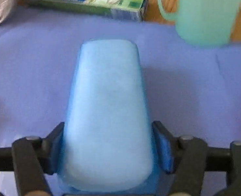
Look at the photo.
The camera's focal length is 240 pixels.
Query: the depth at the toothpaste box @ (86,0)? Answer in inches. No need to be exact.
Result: Approximately 12 inches.
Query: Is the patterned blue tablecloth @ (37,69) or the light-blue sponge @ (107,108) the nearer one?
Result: The nearer one is the light-blue sponge.
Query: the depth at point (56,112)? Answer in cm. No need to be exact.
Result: Approximately 18 centimeters.
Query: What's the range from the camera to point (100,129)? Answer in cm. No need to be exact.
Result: Somewhere near 12 centimeters.
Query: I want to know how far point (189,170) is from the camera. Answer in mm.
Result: Maybe 74 millimeters.
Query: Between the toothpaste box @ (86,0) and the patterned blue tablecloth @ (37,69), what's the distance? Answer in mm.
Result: It comes to 144 millimeters.
